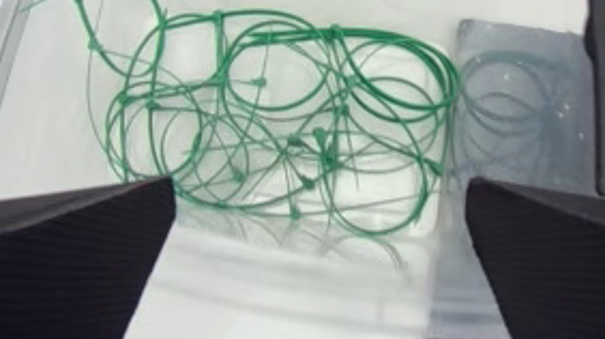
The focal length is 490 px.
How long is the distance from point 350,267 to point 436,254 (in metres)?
0.054

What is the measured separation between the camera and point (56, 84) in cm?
34.6

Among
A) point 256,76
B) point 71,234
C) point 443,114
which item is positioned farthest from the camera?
point 256,76

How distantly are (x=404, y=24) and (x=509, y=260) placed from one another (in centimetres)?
26.8

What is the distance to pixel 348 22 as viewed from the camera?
33.3cm

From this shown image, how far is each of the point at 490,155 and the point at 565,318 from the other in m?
0.245

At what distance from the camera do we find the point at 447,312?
0.288 meters

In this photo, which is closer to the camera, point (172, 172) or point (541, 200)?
point (541, 200)

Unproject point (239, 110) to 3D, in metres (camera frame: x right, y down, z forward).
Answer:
(-0.043, -0.040, 0.329)

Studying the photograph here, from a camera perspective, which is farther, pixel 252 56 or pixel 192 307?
pixel 252 56

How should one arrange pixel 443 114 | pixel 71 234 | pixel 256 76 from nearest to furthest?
1. pixel 71 234
2. pixel 443 114
3. pixel 256 76

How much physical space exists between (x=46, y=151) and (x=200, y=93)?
0.133 m

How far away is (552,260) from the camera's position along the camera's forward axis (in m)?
0.075

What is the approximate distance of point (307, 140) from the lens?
0.320 meters

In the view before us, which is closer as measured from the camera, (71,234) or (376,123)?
(71,234)

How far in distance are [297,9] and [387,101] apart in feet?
0.312

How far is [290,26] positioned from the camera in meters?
0.336

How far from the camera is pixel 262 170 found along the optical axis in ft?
1.049

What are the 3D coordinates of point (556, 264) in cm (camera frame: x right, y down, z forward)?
(4.2, 1.8, 7.4)

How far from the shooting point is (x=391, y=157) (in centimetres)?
31.2

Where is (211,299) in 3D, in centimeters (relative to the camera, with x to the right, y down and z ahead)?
(-6.0, 8.8, 31.3)

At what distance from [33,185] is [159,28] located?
158 millimetres

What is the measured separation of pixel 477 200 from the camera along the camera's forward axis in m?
0.107
